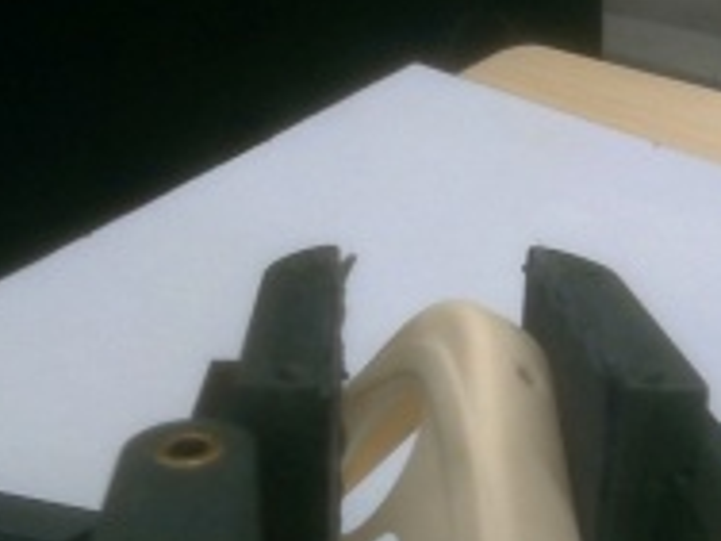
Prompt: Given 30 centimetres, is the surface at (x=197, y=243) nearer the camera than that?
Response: no

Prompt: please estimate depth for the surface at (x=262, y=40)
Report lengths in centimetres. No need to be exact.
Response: 110 centimetres

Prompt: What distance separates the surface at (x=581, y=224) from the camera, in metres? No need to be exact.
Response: 0.39 metres

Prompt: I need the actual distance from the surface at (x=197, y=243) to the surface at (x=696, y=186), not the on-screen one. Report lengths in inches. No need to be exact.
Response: 10 inches

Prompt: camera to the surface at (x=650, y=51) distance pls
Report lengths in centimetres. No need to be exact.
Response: 200 centimetres

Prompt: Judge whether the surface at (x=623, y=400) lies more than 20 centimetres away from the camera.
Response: no

